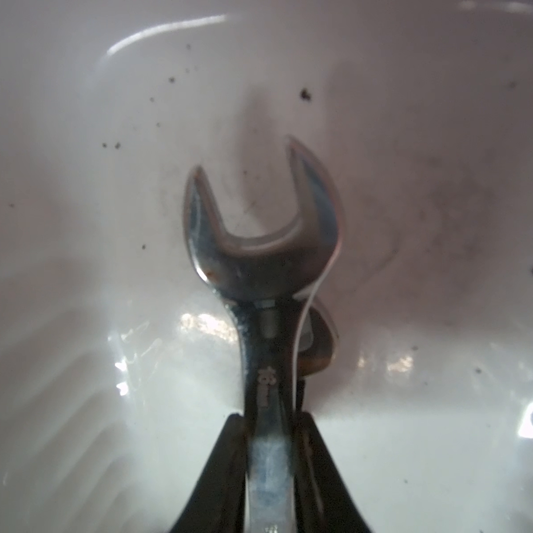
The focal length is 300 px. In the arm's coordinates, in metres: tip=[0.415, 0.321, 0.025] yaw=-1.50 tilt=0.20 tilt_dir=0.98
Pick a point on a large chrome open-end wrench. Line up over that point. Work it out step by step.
Large chrome open-end wrench: at (267, 272)
Where the gripper would land: (268, 433)
Offset right in the image ≈ 0.000 m
Offset up in the image ≈ 0.052 m
Image right, in the arm's axes = (cos(yaw), sin(yaw)) = (cos(-1.50), sin(-1.50)) = (0.071, -0.997)
Image up, in the arm's axes = (-sin(yaw), cos(yaw)) = (0.997, 0.071)
Move = offset right * image right + offset up * image up = 0.000 * (0.071, -0.997) + 0.052 * (0.997, 0.071) = (0.052, 0.004) m
Goal = tip + move = (0.415, 0.321) + (0.052, 0.004) = (0.467, 0.325) m
Length of the move = sqrt(0.052^2 + 0.004^2) = 0.052 m
Lined up before the move (within 0.02 m)? 0.052 >= 0.02, so no
